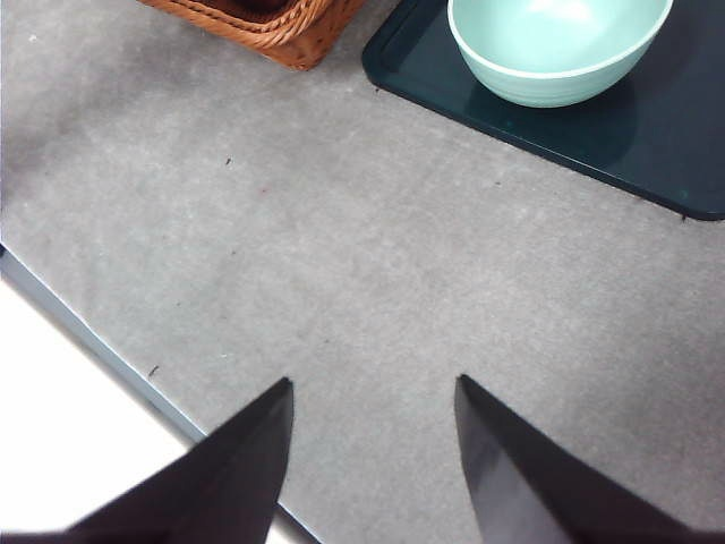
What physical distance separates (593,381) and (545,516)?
0.213m

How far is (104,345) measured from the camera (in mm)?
350

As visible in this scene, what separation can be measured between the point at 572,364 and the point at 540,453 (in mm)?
202

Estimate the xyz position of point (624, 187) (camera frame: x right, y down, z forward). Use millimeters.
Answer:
(145, -48, 295)

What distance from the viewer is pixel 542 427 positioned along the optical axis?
0.262 meters

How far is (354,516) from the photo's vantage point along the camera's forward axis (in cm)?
26.9

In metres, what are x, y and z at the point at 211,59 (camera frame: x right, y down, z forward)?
(-0.135, -0.177, 0.431)

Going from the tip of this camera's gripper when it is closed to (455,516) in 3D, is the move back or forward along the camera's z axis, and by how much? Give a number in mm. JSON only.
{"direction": "forward", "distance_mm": 134}

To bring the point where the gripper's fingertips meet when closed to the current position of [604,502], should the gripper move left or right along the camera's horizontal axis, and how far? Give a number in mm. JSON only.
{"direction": "right", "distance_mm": 31}

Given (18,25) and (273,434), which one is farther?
(18,25)

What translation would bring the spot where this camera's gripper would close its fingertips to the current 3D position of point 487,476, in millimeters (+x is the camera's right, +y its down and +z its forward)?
(21, 9, -27)

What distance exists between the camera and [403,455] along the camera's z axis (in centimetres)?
27.4

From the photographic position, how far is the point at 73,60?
480 mm

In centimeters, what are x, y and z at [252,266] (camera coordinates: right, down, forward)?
(-8.0, -0.2, 34.3)

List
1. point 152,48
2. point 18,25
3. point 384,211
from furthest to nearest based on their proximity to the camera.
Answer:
point 18,25 > point 152,48 > point 384,211

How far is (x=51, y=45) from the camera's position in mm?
499

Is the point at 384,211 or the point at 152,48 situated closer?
the point at 384,211

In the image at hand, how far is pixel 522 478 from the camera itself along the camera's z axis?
0.259ft

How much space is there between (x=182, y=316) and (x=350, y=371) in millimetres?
125

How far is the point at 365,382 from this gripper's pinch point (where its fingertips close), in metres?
0.175

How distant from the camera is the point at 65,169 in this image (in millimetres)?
426

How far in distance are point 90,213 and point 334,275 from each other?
0.705ft

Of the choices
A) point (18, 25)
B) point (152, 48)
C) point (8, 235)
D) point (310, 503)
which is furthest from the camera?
point (18, 25)

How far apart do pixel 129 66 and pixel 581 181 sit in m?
0.392

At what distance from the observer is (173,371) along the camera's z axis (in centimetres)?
32.9

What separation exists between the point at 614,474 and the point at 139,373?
283mm

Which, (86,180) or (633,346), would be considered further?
(86,180)
